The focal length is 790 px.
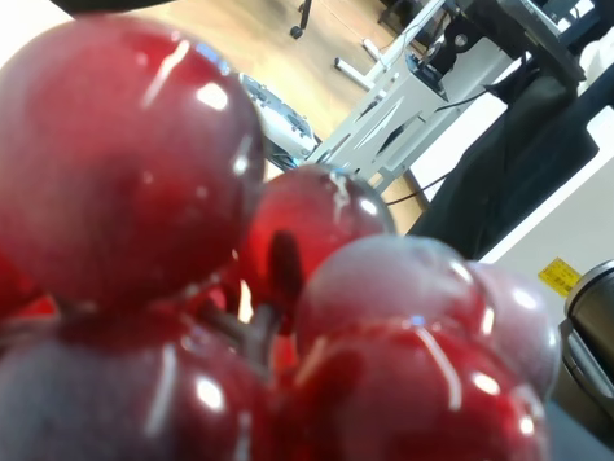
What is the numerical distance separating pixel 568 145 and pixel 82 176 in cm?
92.3

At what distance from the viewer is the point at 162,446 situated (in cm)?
6.8

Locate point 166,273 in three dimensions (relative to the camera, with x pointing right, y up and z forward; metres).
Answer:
(-0.013, -0.004, 0.075)

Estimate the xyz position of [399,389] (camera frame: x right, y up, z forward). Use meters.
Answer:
(0.009, -0.015, 0.074)

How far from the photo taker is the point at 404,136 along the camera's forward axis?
1.151m

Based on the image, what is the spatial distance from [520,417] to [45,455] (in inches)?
1.70

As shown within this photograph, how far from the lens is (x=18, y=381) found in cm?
7.1

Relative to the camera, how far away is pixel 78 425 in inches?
2.66

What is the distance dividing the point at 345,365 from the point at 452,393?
0.41 inches

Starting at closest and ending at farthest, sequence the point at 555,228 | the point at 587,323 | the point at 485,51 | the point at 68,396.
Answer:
the point at 68,396 → the point at 587,323 → the point at 555,228 → the point at 485,51

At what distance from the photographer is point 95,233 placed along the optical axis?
7.1 cm

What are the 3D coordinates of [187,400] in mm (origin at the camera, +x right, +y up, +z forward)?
(-11, -15, 71)

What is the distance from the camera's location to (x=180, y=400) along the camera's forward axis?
71 mm

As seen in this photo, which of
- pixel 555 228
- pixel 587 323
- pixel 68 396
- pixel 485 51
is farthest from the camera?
pixel 485 51

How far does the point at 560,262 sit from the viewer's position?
0.812 m

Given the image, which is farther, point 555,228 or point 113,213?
point 555,228

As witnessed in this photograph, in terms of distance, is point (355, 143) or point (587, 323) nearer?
point (587, 323)

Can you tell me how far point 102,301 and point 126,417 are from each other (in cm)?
1.2

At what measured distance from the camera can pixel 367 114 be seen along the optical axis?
111.7 cm

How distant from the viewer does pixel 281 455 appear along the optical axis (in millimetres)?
76

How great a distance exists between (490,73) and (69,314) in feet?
3.570

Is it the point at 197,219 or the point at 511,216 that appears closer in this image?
the point at 197,219
